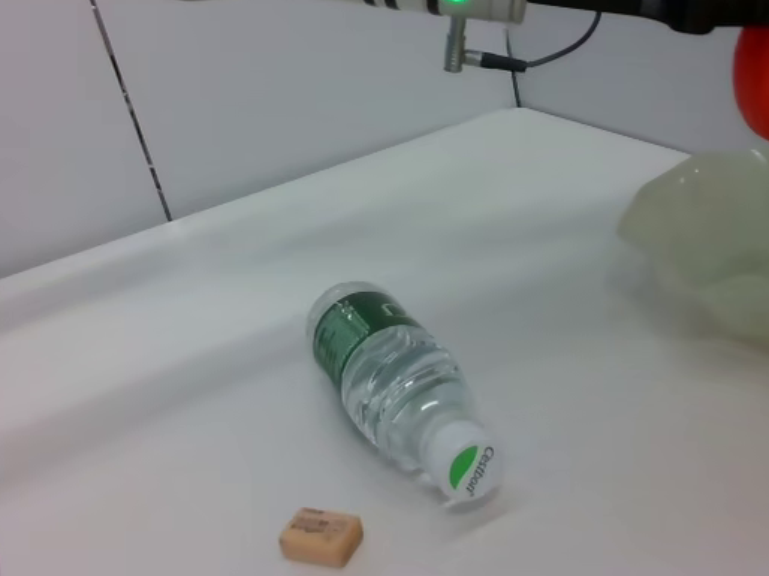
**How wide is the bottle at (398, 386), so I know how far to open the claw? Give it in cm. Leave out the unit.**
6.0

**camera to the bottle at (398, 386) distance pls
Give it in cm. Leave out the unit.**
44.3

